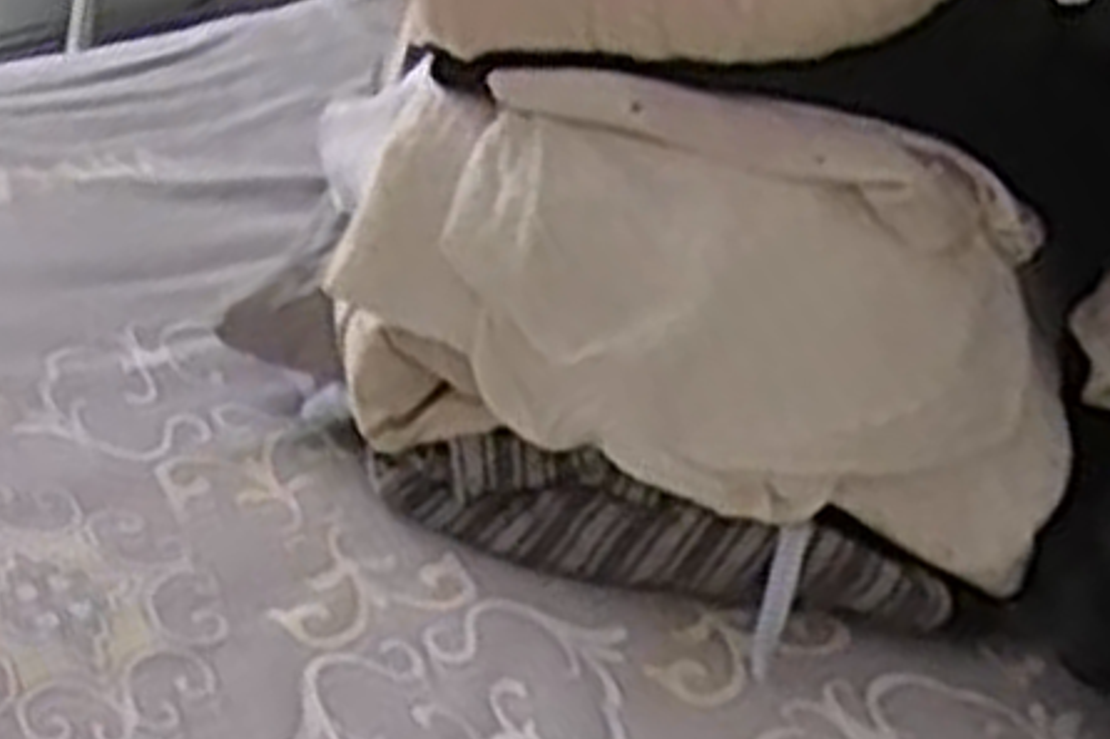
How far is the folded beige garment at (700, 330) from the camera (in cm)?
93.0
